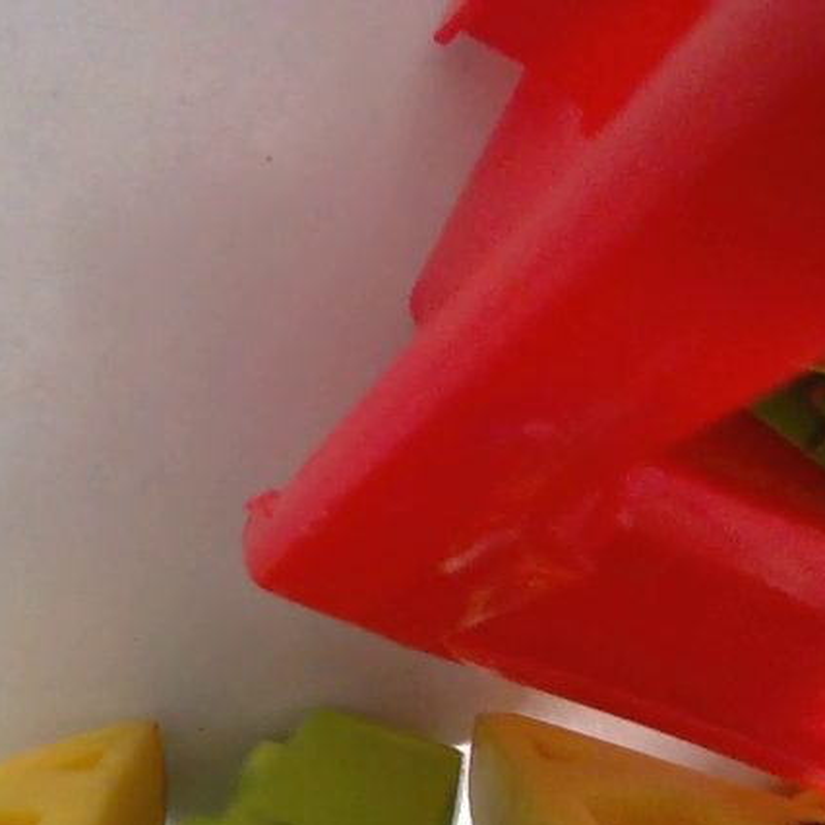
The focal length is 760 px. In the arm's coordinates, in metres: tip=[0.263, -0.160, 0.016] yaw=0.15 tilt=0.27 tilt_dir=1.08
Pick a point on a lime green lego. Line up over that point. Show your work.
Lime green lego: pixel (322, 822)
Where the gripper would land: (317, 747)
Offset right in the image ~ -0.003 m
Offset up in the image ~ 0.003 m
Image right, in the arm's axes = (cos(yaw), sin(yaw)) = (cos(0.15), sin(0.15)) = (0.989, 0.149)
Image up, in the arm's axes = (-sin(yaw), cos(yaw)) = (-0.149, 0.989)
Move = offset right * image right + offset up * image up = -0.003 * (0.989, 0.149) + 0.003 * (-0.149, 0.989) = (-0.003, 0.003) m
Goal = tip + move = (0.263, -0.160) + (-0.003, 0.003) = (0.260, -0.157) m
Distance to move = sqrt((-0.003)**2 + 0.003**2) = 0.004 m
Already lined up (within 0.02 m)? 0.004 < 0.02, so yes
